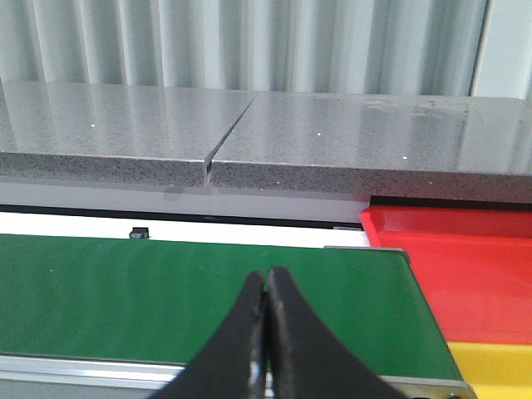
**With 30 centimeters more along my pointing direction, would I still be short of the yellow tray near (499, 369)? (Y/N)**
N

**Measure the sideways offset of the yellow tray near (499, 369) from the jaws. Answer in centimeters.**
18.1 centimeters to the right

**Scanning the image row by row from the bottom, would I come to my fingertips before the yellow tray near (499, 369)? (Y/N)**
N

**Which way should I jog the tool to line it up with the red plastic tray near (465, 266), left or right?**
right

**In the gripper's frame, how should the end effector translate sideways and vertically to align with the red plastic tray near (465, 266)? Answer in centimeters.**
23.3 centimeters to the right; 18.4 centimeters down

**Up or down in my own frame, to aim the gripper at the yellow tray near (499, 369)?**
down

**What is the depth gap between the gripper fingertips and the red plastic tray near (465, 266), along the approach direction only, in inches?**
~12.9 inches

